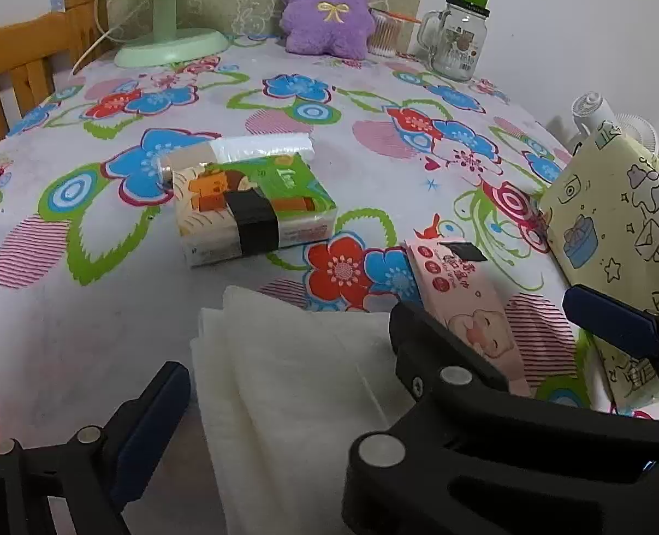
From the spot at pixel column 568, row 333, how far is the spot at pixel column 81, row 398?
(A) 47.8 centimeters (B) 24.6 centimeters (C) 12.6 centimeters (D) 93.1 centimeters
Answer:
B
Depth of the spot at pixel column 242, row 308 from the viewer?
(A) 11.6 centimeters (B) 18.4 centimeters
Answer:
A
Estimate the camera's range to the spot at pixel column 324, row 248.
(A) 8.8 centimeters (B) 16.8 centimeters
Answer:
B
